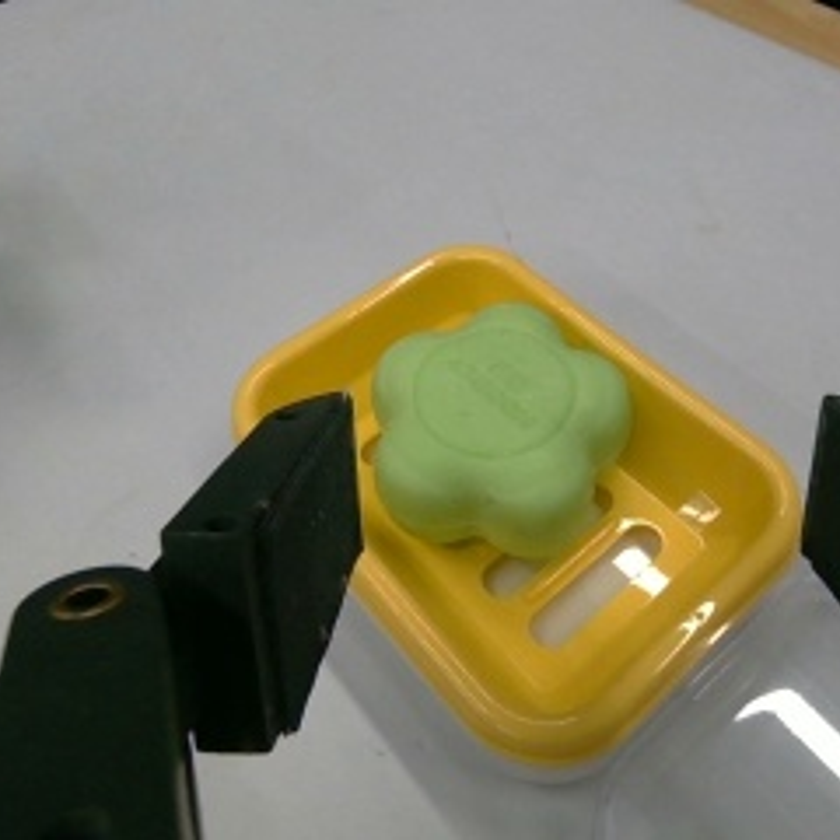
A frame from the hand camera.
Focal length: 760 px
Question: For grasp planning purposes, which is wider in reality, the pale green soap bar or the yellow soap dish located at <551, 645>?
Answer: yellow soap dish

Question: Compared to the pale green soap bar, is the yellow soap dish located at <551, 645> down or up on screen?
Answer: down

